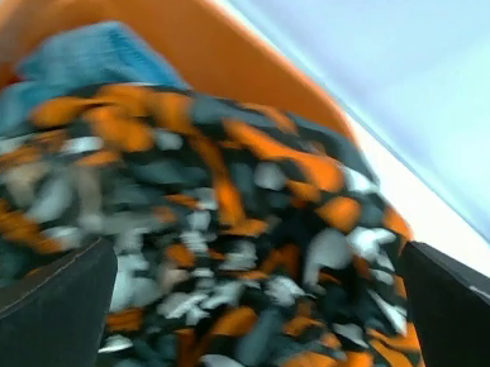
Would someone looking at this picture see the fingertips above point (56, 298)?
yes
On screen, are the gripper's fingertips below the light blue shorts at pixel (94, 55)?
yes
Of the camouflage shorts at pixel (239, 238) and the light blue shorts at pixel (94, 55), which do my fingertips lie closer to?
camouflage shorts
